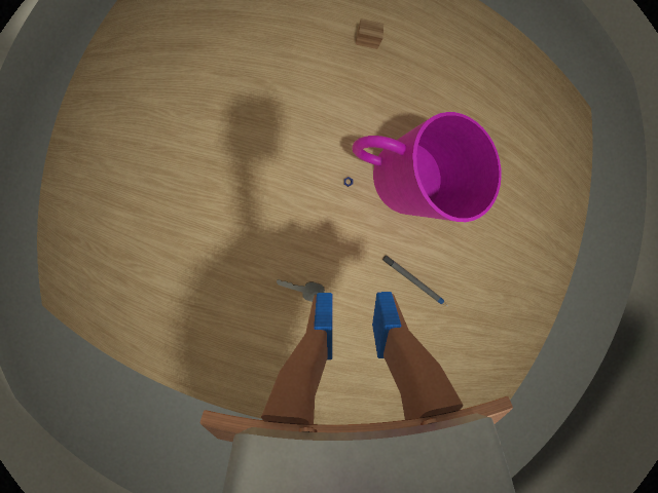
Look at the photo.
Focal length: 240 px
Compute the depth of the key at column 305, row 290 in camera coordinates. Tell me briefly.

Roughly 0.279m from the viewpoint.

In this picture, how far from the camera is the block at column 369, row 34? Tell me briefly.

It's about 0.210m away.

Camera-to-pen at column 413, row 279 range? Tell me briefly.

It's 0.285m away.

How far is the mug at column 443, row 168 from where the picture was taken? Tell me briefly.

Looks like 0.257m.

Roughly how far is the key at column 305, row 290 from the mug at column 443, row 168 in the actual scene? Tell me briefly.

~0.217m

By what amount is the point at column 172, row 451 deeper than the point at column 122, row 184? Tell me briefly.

The point at column 172, row 451 is 0.884m farther back.

